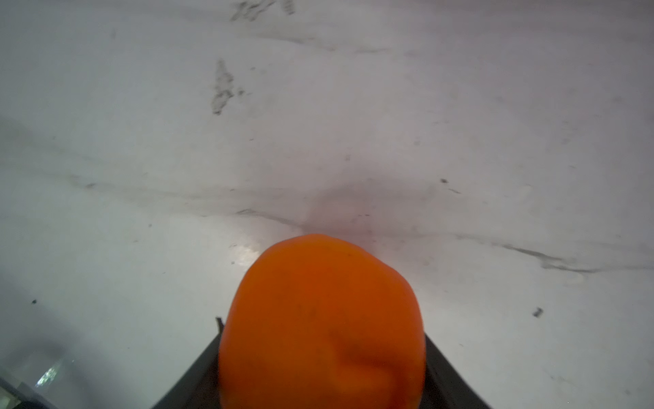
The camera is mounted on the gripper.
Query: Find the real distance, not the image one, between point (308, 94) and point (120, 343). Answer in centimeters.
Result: Approx. 18.8 centimeters.
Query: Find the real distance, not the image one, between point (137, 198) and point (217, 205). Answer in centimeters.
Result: Approx. 5.0 centimeters.
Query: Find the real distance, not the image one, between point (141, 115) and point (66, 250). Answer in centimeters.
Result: Approx. 9.5 centimeters.
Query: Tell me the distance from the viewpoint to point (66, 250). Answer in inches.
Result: Approx. 5.7 inches.
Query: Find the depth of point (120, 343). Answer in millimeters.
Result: Approx. 147 millimeters.
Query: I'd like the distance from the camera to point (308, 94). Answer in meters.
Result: Approx. 0.125 meters.
